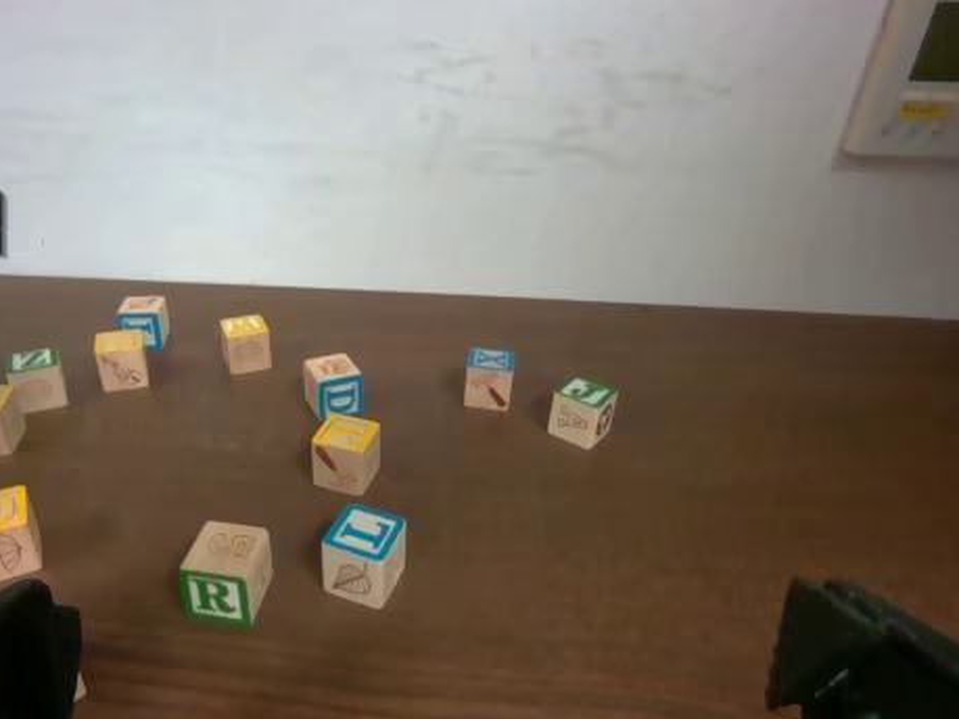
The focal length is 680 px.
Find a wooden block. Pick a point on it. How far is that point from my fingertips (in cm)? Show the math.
Where the fingertips would meet: at (389, 623), depth ≈ 9.5 cm
Wooden block: at (366, 536), depth ≈ 30.5 cm
Ahead = object depth − fingertip depth = 30.5 − 9.5 = 21.0 cm
Right of the fingertips ≈ -1.1 cm
Down from the fingertips ≈ 3.8 cm
Straight-line distance = √(ahead² + right² + down²) = √(21.0² + (-1.1)² + 3.8²) = 21.4 cm
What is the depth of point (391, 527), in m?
0.31
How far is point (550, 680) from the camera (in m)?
0.28
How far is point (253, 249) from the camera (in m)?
0.62
